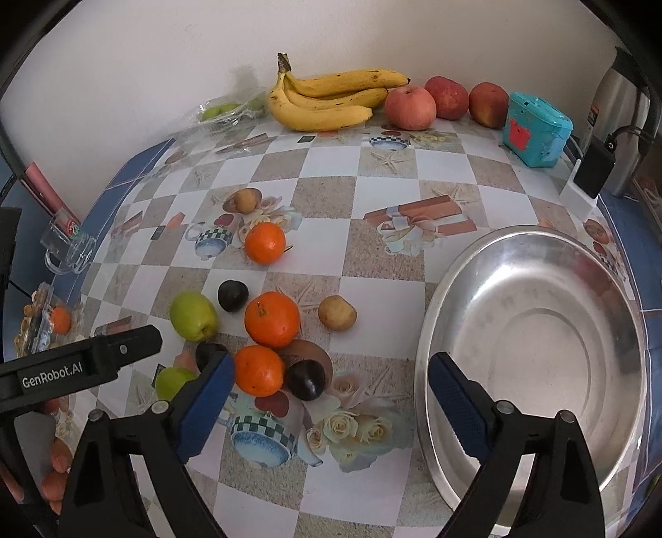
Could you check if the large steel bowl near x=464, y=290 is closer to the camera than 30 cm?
yes

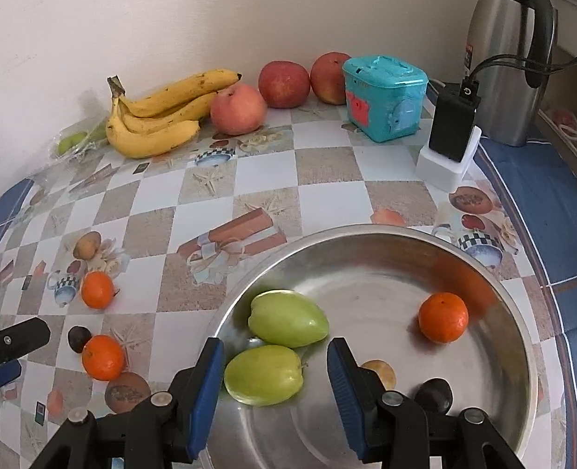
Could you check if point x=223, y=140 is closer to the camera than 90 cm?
yes

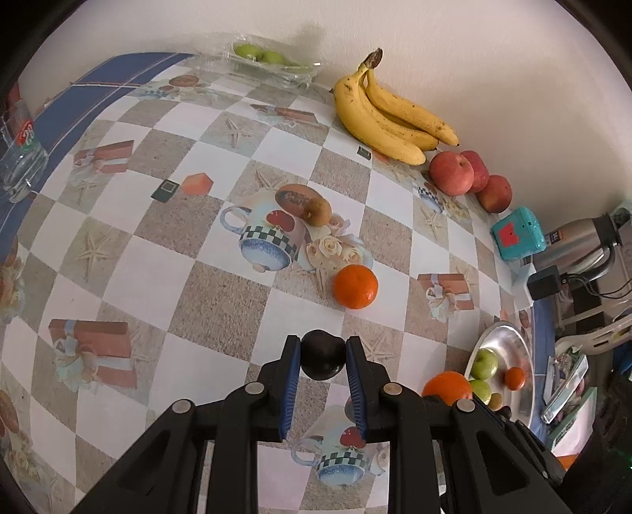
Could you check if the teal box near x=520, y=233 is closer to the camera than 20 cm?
no

